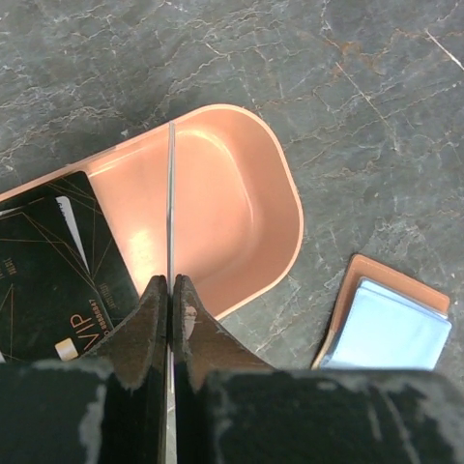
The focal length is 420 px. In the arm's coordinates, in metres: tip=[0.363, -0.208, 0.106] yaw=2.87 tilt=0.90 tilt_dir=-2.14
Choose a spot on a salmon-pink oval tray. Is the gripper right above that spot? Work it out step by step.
Salmon-pink oval tray: pixel (240, 217)
Where the gripper would land: (121, 263)
Error right in the picture: about 0.077 m
Error up in the picture: about 0.025 m
Picture right, in the arm's axes = (cos(yaw), sin(yaw)) = (cos(2.87), sin(2.87)) = (-0.963, 0.268)
Picture up, in the arm's axes = (-sin(yaw), cos(yaw)) = (-0.268, -0.963)
Move = error right * picture right + error up * picture up = 0.077 * (-0.963, 0.268) + 0.025 * (-0.268, -0.963) = (-0.081, -0.003) m
Goal = tip + move = (0.363, -0.208) + (-0.081, -0.003) = (0.282, -0.211) m
Length of the move = sqrt((-0.081)^2 + (-0.003)^2) = 0.081 m
Lined up (within 0.02 m)? 0.081 >= 0.02, so no
